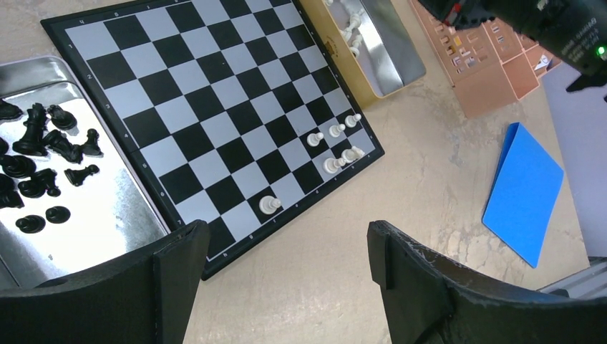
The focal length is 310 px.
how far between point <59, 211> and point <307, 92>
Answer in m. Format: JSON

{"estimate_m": 0.283}

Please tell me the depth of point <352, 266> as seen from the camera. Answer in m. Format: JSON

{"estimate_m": 0.391}

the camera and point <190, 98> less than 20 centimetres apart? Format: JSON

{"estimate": false}

